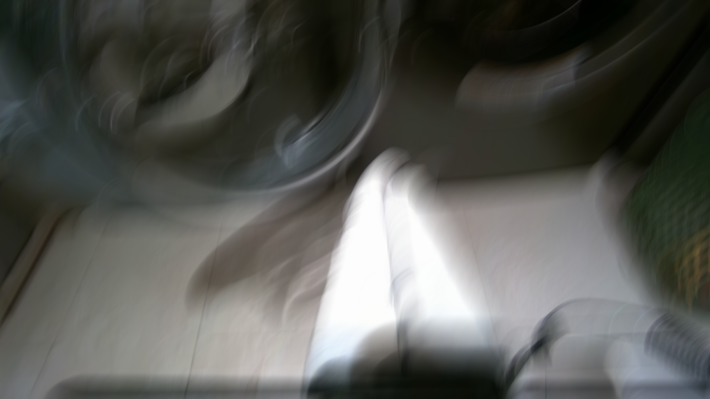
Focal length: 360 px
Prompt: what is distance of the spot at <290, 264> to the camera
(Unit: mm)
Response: 926 mm

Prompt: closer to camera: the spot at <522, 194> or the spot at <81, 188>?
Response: The spot at <81, 188>

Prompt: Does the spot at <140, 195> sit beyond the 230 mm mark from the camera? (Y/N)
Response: Y

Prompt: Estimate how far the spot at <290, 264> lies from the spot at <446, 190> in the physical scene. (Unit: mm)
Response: 465 mm

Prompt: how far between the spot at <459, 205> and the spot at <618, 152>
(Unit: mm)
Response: 468 mm

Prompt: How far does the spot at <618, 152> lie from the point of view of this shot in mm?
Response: 992 mm

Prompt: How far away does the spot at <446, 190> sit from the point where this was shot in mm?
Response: 1004 mm

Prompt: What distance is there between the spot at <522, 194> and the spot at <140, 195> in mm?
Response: 915 mm

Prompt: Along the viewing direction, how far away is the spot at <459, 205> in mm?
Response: 995 mm

